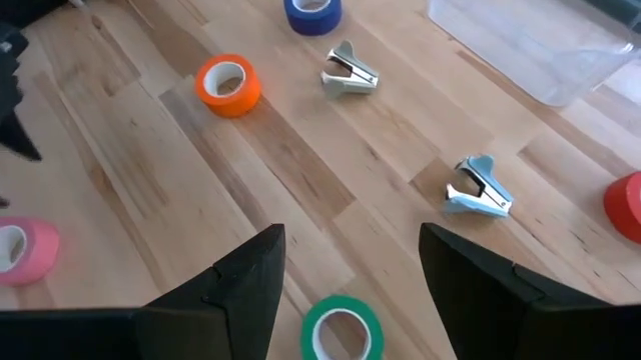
If a robot that mixes up left and right were told to grab the one on the right in this view, which of the red roll at x=622, y=199 or the pink tape roll at x=30, y=238 would it grab?

the pink tape roll

If the photo were rotated 90 degrees clockwise, would the pink tape roll at x=30, y=238 appear above or below the red roll at x=622, y=199?

above

